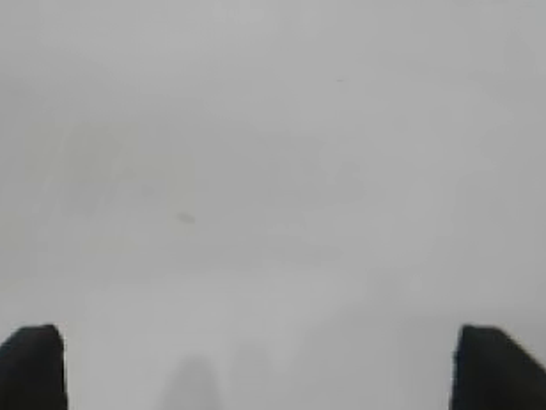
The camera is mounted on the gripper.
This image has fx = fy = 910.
Is the point at (126, 2) less than 70 centimetres away from where the picture was taken? (yes/no)
Yes.

Is the point at (507, 68) less than 10 centimetres away from where the picture was taken? (yes/no)
No.

Is the point at (178, 13) less than 44 centimetres away from where the picture was taken? (yes/no)
Yes.

